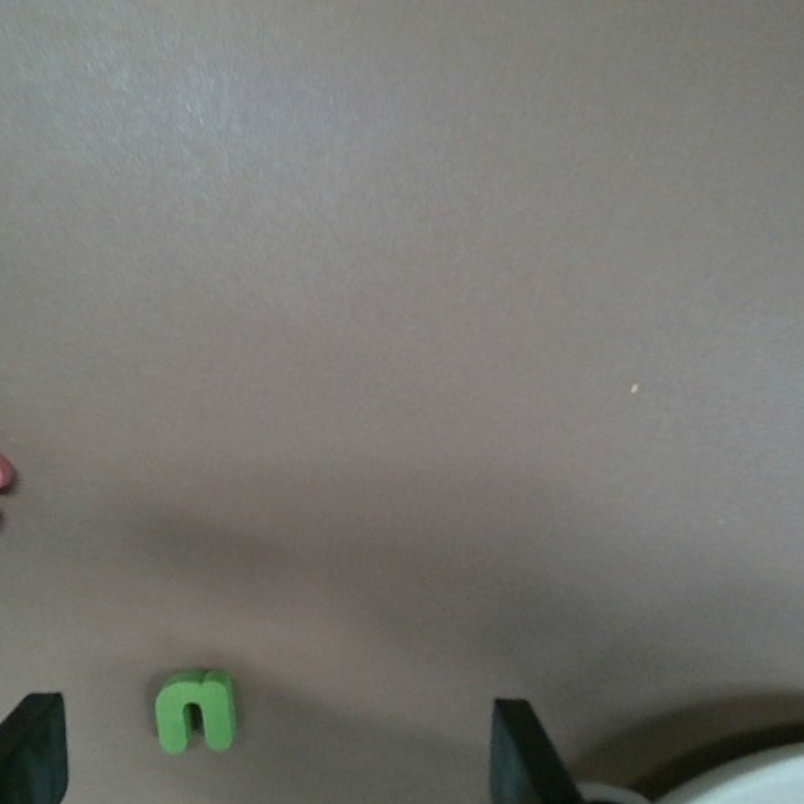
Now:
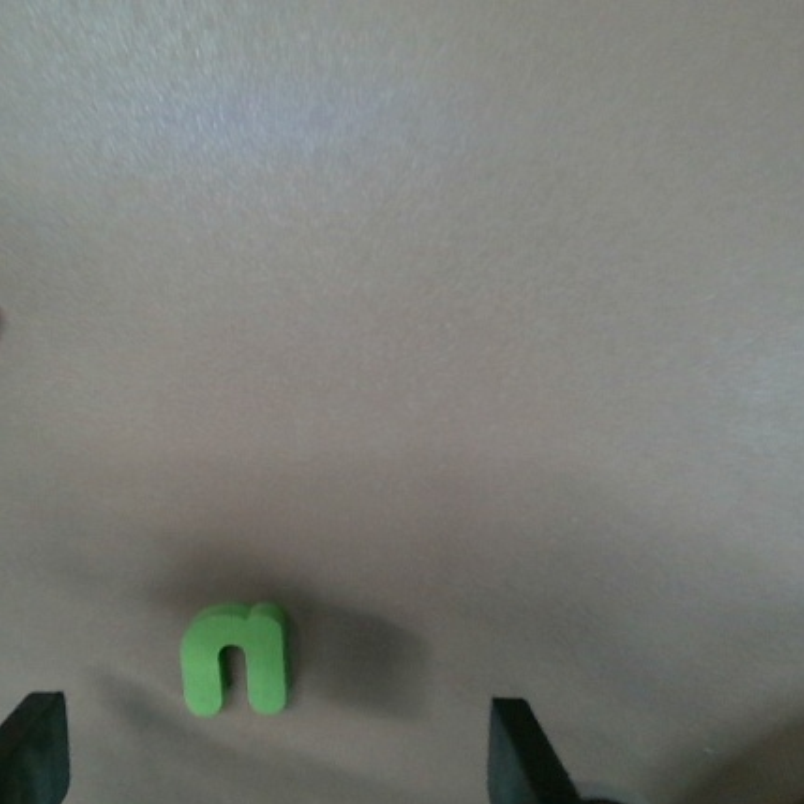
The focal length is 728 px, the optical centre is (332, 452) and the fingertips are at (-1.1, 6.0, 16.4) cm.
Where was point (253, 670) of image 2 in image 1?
[208, 719]
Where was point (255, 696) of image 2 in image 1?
[210, 737]
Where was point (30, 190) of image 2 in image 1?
[37, 388]
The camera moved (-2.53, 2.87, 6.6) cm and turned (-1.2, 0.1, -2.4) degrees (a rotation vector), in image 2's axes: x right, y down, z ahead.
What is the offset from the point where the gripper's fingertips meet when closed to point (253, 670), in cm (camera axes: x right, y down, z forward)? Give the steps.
Same point in image 1: (208, 719)
Lens distortion: small
Without the rotation = (208, 719) rotated by (1.2, -0.1, 2.4) degrees = (197, 697)
Parallax in x = 197 - 253 = -56 px
Pixels from centre = 197 - 332 = -135 px
Depth = (focal length * move right - pixels from centre * move ahead) / parallax = (728 * (-2.53) - (-135) * 6.6) / (-56) = (-1841.84 - (-891)) / (-56) = -950.84 / (-56) = 17.0 cm
Right of the camera = (x - centre x) * depth / focal length = (253 - 332) * 17.0 / 728 = -1.8 cm
Down from the camera = (y - centre y) * depth / focal length = (670 - 452) * 17.0 / 728 = 5.1 cm
Offset = (right, down, depth) - fingertips = (-1.8, 5.1, 17.0) - (-1.1, 6.0, 16.4) = (-0.7, -0.9, 0.6) cm
Between the fingers? maybe
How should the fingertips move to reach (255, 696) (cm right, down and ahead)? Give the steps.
Same point in image 1: (210, 737)
Lens distortion: small
Without the rotation = (210, 737) rotated by (1.2, -0.1, 2.4) degrees = (198, 714)
Parallax in x = 198 - 255 = -57 px
Pixels from centre = 198 - 332 = -134 px
Depth = (focal length * move right - pixels from centre * move ahead) / parallax = (728 * (-2.53) - (-134) * 6.6) / (-57) = (-1841.84 - (-884.4)) / (-57) = -957.44 / (-57) = 16.8 cm
Right of the camera = (x - centre x) * depth / focal length = (255 - 332) * 16.8 / 728 = -1.8 cm
Down from the camera = (y - centre y) * depth / focal length = (696 - 452) * 16.8 / 728 = 5.6 cm
Offset = (right, down, depth) - fingertips = (-1.8, 5.6, 16.8) - (-1.1, 6.0, 16.4) = (-0.7, -0.4, 0.4) cm
Between the fingers? yes
